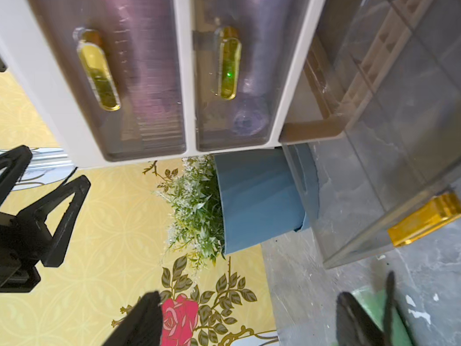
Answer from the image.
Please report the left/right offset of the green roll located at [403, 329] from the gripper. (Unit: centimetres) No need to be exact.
For the green roll located at [403, 329]: 13 cm to the right.
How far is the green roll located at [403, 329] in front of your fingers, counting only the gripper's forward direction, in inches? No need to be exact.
The green roll located at [403, 329]: 3 in.
